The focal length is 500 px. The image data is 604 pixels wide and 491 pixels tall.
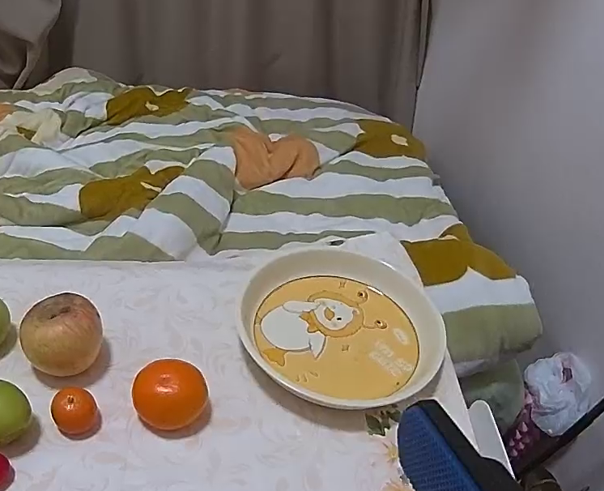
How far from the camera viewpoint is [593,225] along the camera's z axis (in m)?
0.82

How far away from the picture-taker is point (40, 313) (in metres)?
0.36

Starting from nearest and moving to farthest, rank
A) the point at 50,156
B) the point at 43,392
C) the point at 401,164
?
the point at 43,392 < the point at 50,156 < the point at 401,164

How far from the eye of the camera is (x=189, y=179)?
90.2cm

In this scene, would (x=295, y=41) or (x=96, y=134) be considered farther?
(x=295, y=41)

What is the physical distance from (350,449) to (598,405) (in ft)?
1.49

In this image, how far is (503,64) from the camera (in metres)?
1.07

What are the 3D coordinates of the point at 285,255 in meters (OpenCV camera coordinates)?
(-0.017, 0.010, 0.509)

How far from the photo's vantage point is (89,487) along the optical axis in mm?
310

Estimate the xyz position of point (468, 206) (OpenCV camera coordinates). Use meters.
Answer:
(0.448, -0.105, 1.273)

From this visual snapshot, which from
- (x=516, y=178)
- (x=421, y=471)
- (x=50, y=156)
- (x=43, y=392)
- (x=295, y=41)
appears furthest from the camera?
(x=295, y=41)

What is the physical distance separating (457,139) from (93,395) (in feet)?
3.92

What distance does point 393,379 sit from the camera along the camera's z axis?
43.9cm

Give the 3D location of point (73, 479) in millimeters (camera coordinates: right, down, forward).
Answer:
(-163, 176, 311)

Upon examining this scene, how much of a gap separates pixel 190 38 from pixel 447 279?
114.1 centimetres

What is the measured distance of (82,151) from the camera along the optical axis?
3.378 ft

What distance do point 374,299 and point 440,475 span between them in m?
0.43

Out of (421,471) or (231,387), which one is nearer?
(421,471)

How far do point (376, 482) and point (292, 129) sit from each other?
1030 mm

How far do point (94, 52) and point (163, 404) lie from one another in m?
1.37

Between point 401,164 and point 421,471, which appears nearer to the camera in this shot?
point 421,471

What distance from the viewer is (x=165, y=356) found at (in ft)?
1.39

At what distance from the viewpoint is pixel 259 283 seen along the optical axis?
1.592 ft
